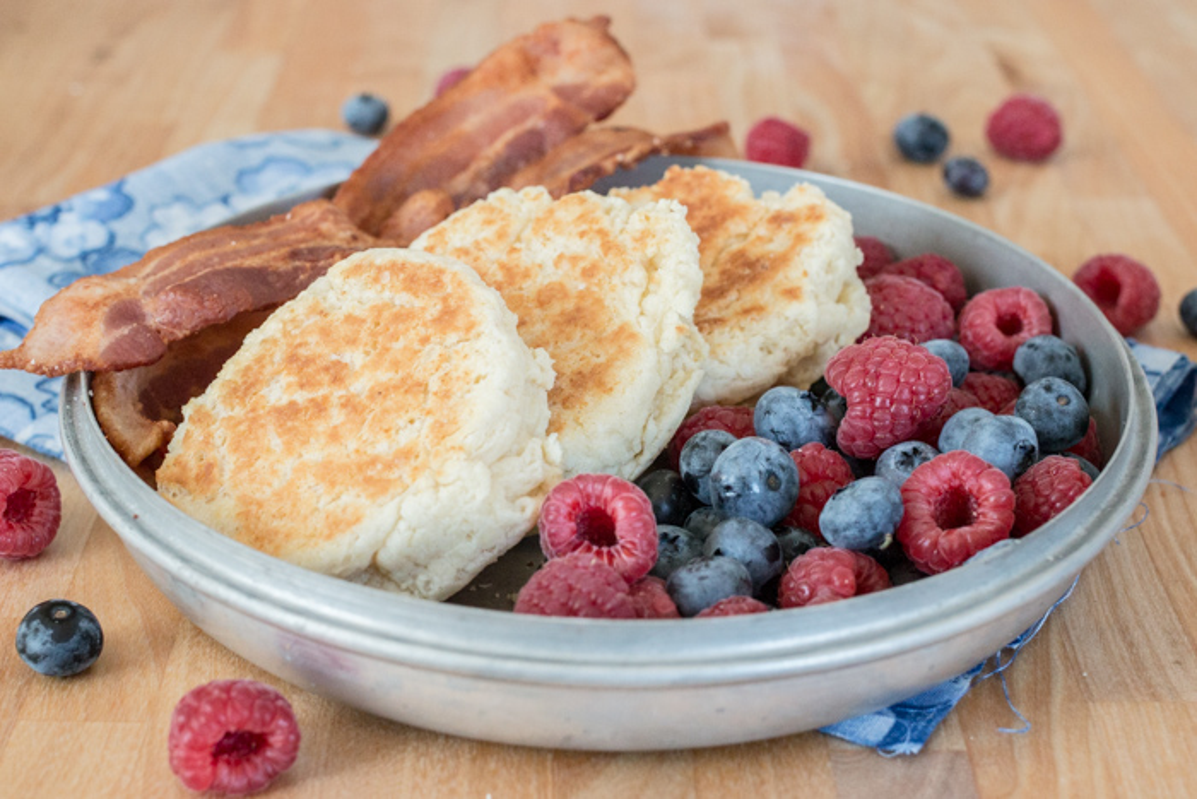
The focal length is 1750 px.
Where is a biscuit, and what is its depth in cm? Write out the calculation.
Position in the image: (373, 428)
Edge pixels: (158, 483), (551, 384)
Span in the image = sqrt((551 - 158)^2 + (483 - 384)^2) = 405 px
Physical span: about 7.6 cm
Distance = focal length * physical span / span in the image = 1750 * 7.6 / 405 = 32.8 cm
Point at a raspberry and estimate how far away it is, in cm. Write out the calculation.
Position in the image: (953, 510)
Edge pixels: (908, 556), (996, 467)
Span in the image = sqrt((996 - 908)^2 + (556 - 467)^2) = 125 px
Physical span: about 2.3 cm
Distance = focal length * physical span / span in the image = 1750 * 2.3 / 125 = 32.2 cm
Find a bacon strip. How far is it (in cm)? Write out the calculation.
Position in the image: (495, 120)
Edge pixels: (344, 209), (618, 45)
Span in the image = sqrt((618 - 344)^2 + (209 - 45)^2) = 319 px
Physical span: about 8.1 cm
Distance = focal length * physical span / span in the image = 1750 * 8.1 / 319 = 44.4 cm
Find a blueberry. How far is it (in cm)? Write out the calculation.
Position in the image: (754, 481)
Edge pixels: (683, 450), (797, 498)
Span in the image = sqrt((797 - 683)^2 + (498 - 450)^2) = 124 px
Physical span: about 2.3 cm
Distance = focal length * physical span / span in the image = 1750 * 2.3 / 124 = 32.5 cm
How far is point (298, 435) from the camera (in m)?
0.33
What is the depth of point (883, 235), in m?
0.44
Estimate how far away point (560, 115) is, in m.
0.44
